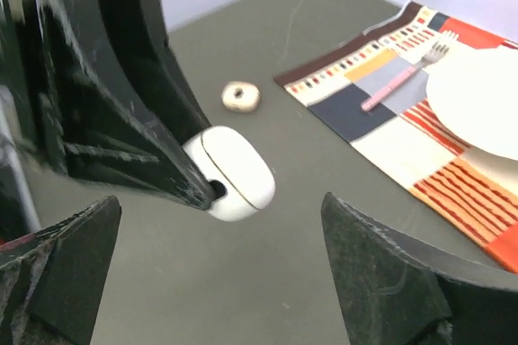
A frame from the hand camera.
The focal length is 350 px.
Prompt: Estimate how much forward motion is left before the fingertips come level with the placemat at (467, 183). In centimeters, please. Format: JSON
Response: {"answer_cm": 15.5}

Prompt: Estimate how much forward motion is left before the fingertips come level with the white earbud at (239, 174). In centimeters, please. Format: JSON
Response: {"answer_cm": 2.9}

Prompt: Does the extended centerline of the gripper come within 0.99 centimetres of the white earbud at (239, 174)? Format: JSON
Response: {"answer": false}

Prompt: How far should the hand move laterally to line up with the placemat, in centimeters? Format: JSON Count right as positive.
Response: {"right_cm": 28.0}

